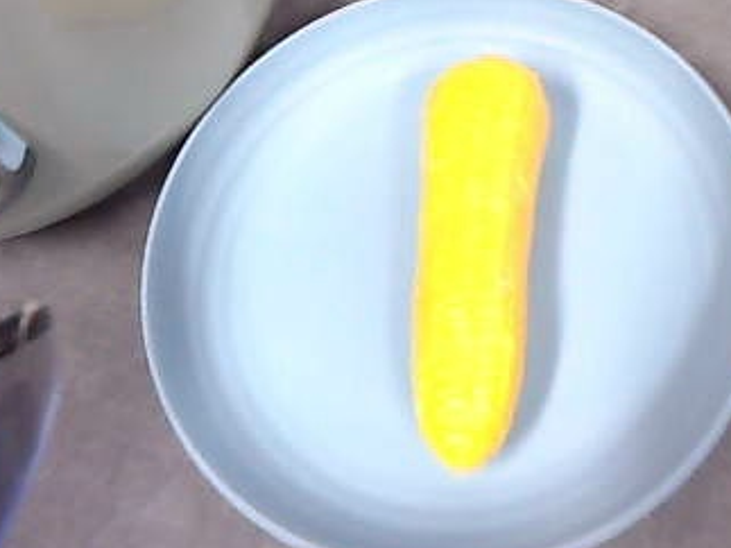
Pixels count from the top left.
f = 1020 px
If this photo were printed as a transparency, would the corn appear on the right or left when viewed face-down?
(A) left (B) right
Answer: (A) left
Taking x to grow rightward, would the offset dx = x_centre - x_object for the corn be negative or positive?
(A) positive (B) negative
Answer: (B) negative
